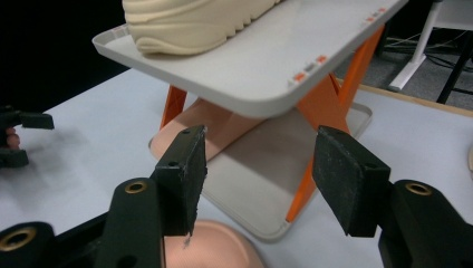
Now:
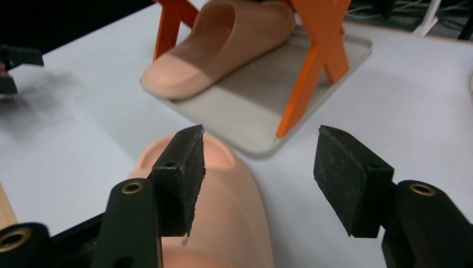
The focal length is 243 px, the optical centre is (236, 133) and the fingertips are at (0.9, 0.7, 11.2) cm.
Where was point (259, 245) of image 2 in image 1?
out of view
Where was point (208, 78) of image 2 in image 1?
[215, 147]
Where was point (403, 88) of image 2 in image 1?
[404, 162]
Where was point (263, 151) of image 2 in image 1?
[273, 236]
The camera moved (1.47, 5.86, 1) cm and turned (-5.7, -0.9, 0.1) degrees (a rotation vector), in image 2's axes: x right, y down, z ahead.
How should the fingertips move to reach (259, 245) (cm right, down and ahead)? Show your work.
Same point in image 1: out of view, so can't triangulate
Depth ≈ 15.2 cm
Right of the camera = (x - centre x) × depth / focal length = (259 - 236) × 15.2 / 243 = 1.4 cm
Down from the camera = (y - centre y) × depth / focal length = (245 - 133) × 15.2 / 243 = 7.0 cm
Offset = (right, down, depth) - fingertips = (1.4, 7.0, 15.2) - (0.9, 0.7, 11.2) = (0.5, 6.3, 4.0) cm
Is that point where the fingertips would close? no
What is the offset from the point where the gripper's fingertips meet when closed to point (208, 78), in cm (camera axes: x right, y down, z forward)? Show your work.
Same point in image 1: (215, 147)
Lens distortion: small
Without the rotation = (215, 147) rotated by (5.7, 0.9, -0.1) degrees = (219, 123)
Parallax in y = 123 - 78 = 45 px
Pixels from centre = 123 - 133 = -10 px
Depth = (focal length × move down - pixels from centre × move ahead) / parallax = (243 × 5.86 - (-10) × 1) / 45 = (1423.98 - (-10)) / 45 = 1433.98 / 45 = 31.9 cm
Right of the camera = (x - centre x) × depth / focal length = (208 - 236) × 31.9 / 243 = -3.7 cm
Down from the camera = (y - centre y) × depth / focal length = (78 - 133) × 31.9 / 243 = -7.2 cm
Offset = (right, down, depth) - fingertips = (-3.7, -7.2, 31.9) - (0.9, 0.7, 11.2) = (-4.6, -7.9, 20.7) cm
Is that point where the fingertips would close? no
